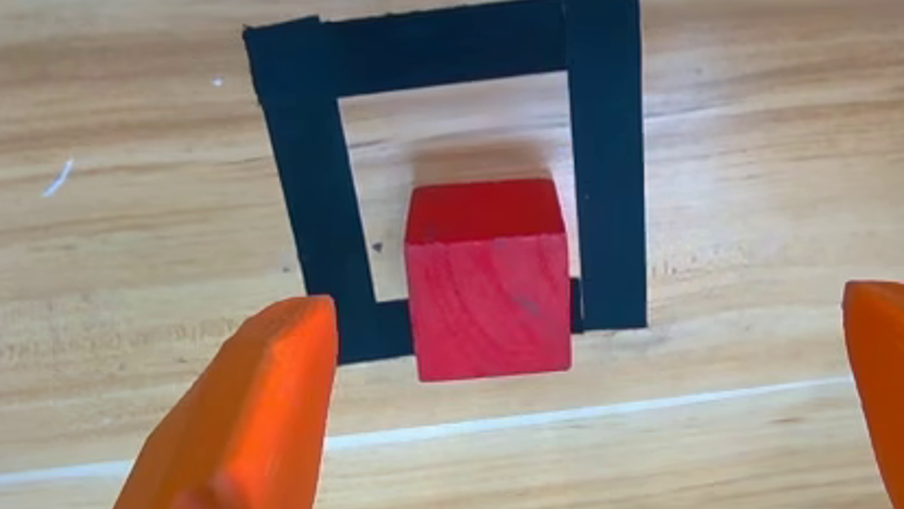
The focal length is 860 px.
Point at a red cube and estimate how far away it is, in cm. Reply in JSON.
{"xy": [488, 243], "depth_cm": 20.7}
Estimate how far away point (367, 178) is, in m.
0.24
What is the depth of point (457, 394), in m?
0.27
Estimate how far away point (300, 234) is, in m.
0.24
